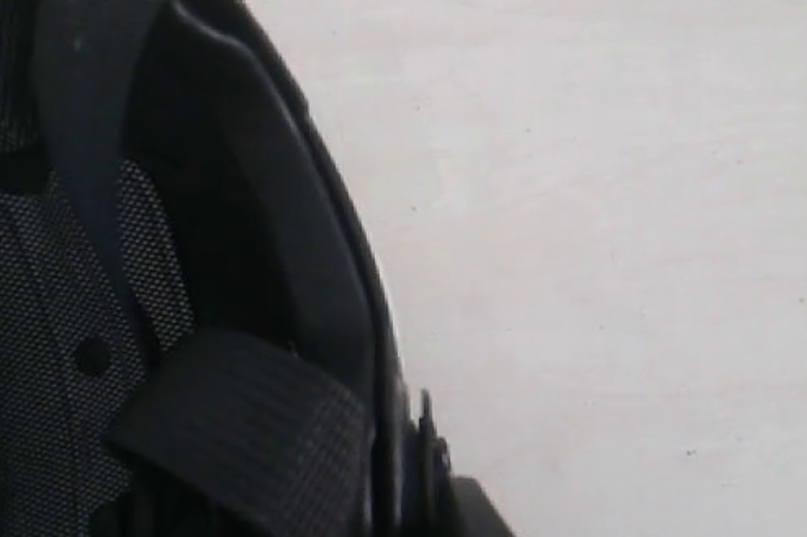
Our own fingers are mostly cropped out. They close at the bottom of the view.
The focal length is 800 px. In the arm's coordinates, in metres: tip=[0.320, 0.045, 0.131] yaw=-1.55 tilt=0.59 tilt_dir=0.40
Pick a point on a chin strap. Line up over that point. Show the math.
Chin strap: at (246, 431)
Going straight down, the gripper lands at: (378, 535)
Offset right in the picture ≈ -0.014 m
Offset up in the picture ≈ 0.014 m
Picture right, in the arm's axes = (cos(yaw), sin(yaw)) = (cos(-1.55), sin(-1.55)) = (0.021, -1.000)
Picture up, in the arm's axes = (-sin(yaw), cos(yaw)) = (1.000, 0.021)
Move = offset right × picture right + offset up × picture up = -0.014 × (0.021, -1.000) + 0.014 × (1.000, 0.021) = (0.014, 0.014) m
Goal = tip + move = (0.320, 0.045) + (0.014, 0.014) = (0.334, 0.059) m
Length of the move = √(0.014² + 0.014²) = 0.01980 m
Lined up to begin with (within 0.02 m)? 0.01980 < 0.02, so yes
